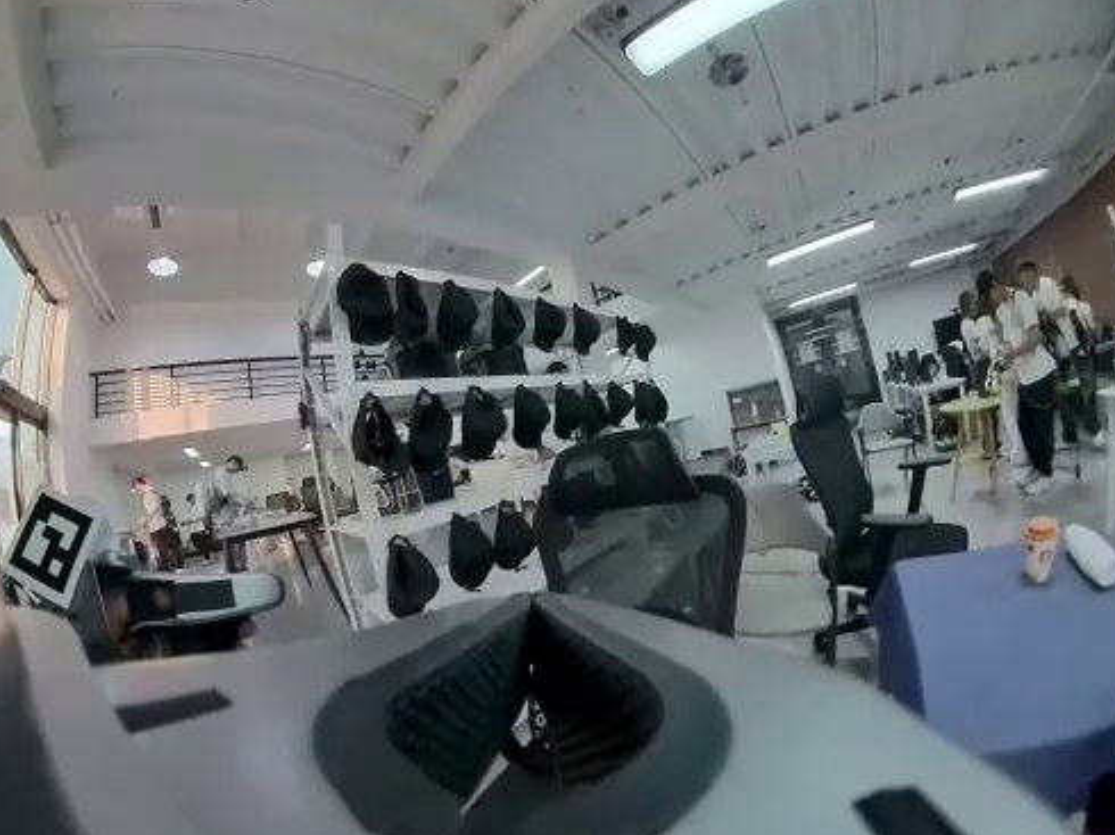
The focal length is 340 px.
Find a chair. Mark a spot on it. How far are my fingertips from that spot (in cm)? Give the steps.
Where the fingertips would meet: at (512, 589), depth ≈ 10.7 cm
Chair: at (642, 515), depth ≈ 78.1 cm
Forward = object depth - fingertip depth = 78.1 - 10.7 = 67.4 cm
Right of the fingertips ≈ 26.4 cm
Down from the fingertips ≈ 15.4 cm
Total distance = √(forward² + right² + down²) = √(67.4² + 26.4² + 15.4²) = 74.0 cm
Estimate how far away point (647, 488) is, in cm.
75.0
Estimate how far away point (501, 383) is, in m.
1.361
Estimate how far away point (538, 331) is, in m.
1.554
